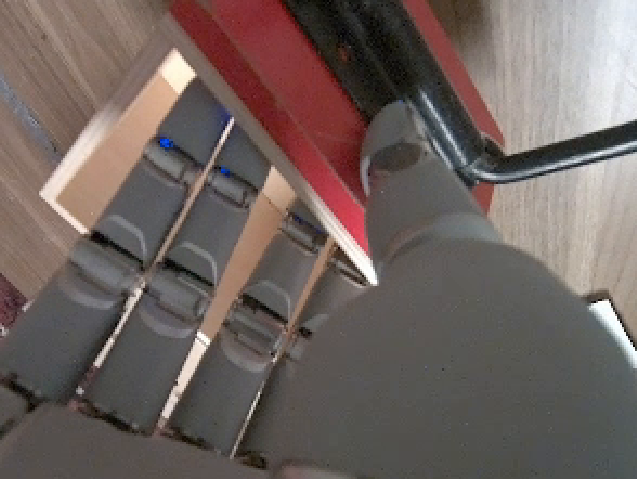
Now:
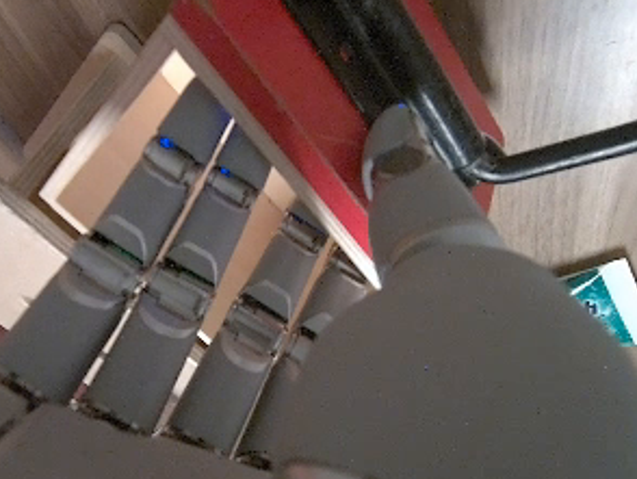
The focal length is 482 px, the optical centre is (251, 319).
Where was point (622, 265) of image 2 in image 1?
[606, 305]
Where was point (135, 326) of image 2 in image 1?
moved
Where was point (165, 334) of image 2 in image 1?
moved
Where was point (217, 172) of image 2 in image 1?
moved
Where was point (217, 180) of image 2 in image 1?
moved
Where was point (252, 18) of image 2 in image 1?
moved
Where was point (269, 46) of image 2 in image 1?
moved
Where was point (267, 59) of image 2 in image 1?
moved
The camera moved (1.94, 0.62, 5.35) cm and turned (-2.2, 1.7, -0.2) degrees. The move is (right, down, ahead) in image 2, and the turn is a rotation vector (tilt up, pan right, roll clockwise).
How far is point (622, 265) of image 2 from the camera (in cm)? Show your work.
Same point in image 1: (606, 305)
Lens distortion: small
Without the rotation = (606, 305) rotated by (2.2, -1.7, 0.2) degrees = (585, 288)
Shift in x = 585 - 622 = -37 px
Pixels from centre = 585 - 251 = 334 px
Depth = (focal length * move right - pixels from centre * move ahead) / shift = (482 * 1.94 - 334 * 5.35) / (-37) = (935.08 - 1786.9) / (-37) = -851.82 / (-37) = 23.0 cm
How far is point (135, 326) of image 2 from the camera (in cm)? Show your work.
Same point in image 1: it moved, so can't triangulate
Depth ≈ 10.8 cm
